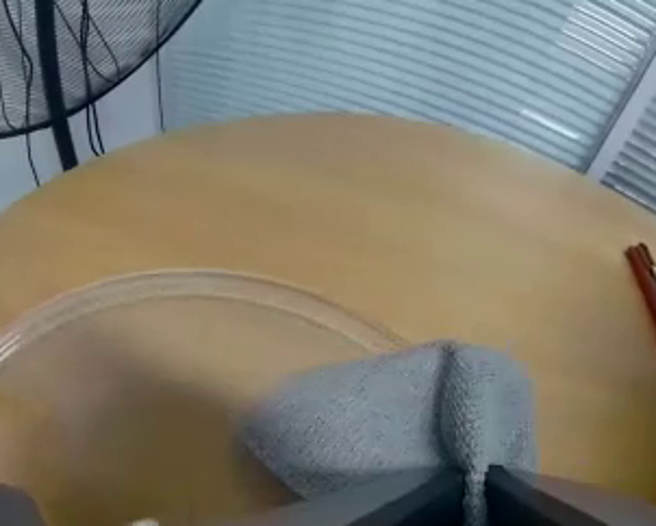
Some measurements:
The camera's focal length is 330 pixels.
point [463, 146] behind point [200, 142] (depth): 7.2 centimetres
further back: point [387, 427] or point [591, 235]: point [591, 235]
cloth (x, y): [396, 414]
